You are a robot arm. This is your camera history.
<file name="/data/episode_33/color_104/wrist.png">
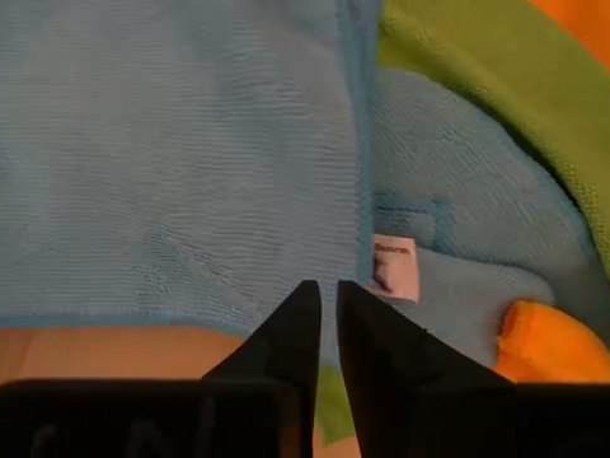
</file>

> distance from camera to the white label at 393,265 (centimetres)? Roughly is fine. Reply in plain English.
I'd say 14 cm.
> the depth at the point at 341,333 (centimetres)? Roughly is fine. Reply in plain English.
The camera is 10 cm from the point at 341,333.
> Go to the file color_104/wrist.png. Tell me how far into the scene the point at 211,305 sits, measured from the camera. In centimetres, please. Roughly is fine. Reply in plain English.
The camera is 16 cm from the point at 211,305.
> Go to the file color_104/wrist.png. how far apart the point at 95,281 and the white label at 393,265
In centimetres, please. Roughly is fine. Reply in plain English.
Around 12 cm, point to point.
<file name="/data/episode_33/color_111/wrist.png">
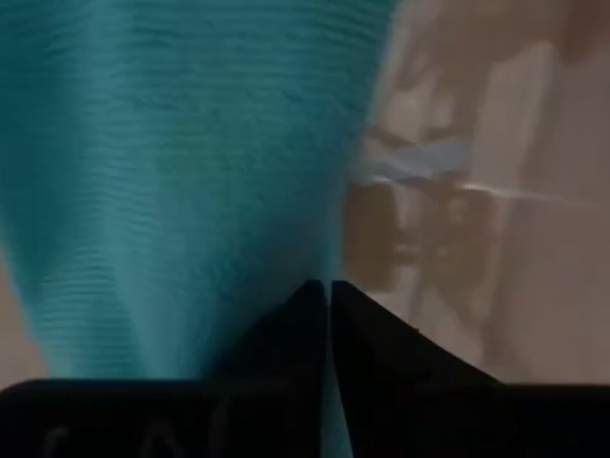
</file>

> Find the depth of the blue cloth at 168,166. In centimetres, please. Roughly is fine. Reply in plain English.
It's roughly 11 cm from the lens.
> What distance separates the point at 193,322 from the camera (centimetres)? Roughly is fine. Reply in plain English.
Close to 11 cm.
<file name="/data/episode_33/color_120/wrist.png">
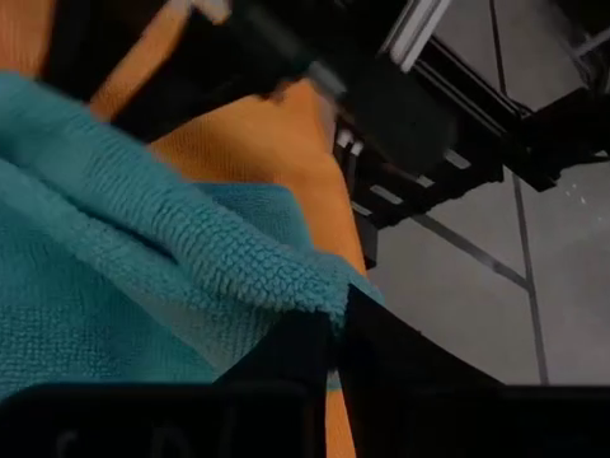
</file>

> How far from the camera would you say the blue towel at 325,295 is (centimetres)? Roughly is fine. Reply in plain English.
It's roughly 9 cm from the lens.
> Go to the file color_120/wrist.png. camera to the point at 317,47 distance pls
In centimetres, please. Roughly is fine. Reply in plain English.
Estimated at 13 cm.
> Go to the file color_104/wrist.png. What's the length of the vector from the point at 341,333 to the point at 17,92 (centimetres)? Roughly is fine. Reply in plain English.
They're about 16 cm apart.
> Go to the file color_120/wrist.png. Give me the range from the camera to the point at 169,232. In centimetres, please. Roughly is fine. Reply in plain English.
I'd estimate 10 cm.
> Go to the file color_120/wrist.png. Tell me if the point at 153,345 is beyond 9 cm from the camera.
Yep
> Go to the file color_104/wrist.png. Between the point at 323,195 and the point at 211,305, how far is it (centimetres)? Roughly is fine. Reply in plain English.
Roughly 7 cm.
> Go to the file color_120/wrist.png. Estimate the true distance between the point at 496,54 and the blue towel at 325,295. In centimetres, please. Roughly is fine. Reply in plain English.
It comes to 337 cm.
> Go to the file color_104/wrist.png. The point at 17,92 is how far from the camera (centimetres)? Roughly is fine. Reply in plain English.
The point at 17,92 sits about 16 cm away.
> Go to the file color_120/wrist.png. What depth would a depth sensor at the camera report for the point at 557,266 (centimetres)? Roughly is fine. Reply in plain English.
The camera is 226 cm from the point at 557,266.
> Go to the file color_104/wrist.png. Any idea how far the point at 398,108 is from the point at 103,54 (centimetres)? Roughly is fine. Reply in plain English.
Around 12 cm, point to point.
